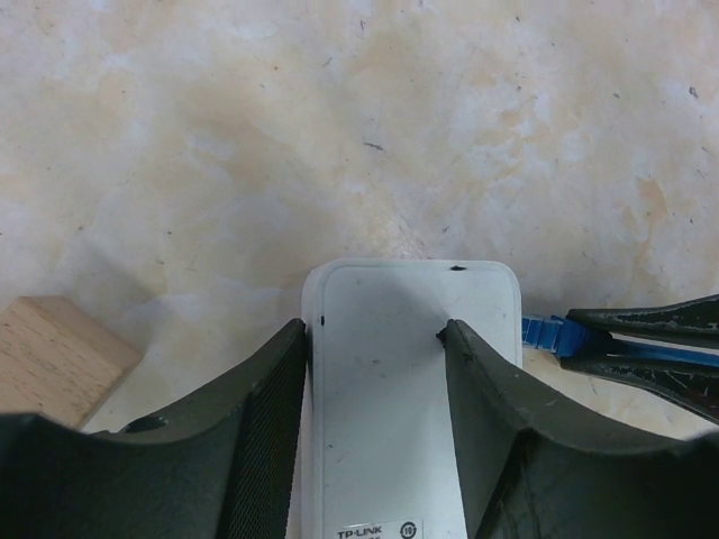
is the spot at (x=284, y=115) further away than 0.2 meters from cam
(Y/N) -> N
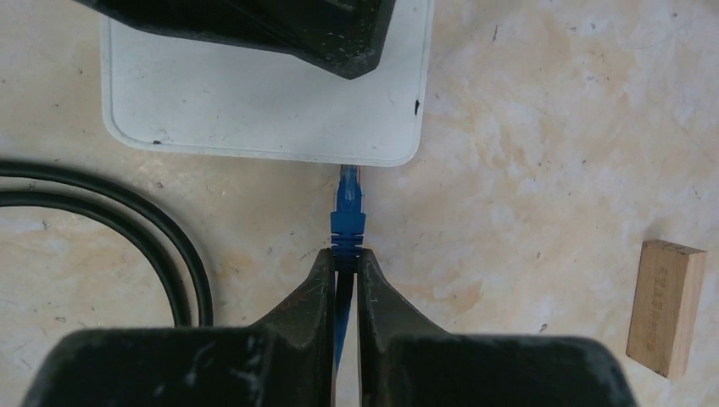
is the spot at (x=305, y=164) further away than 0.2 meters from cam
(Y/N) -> N
